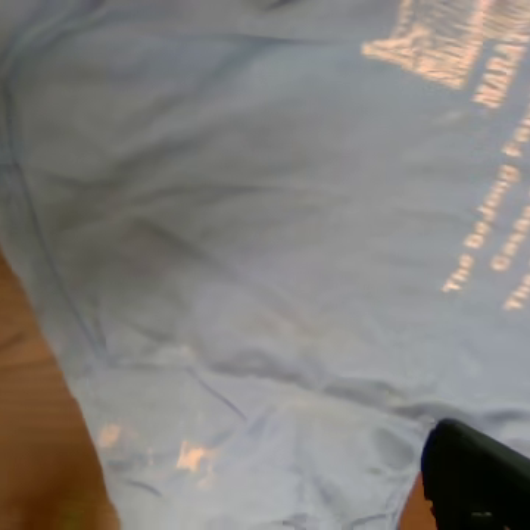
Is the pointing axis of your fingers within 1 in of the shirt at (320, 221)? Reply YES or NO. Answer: NO.
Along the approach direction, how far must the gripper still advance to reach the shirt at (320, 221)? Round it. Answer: About 0.15 m, forward only.
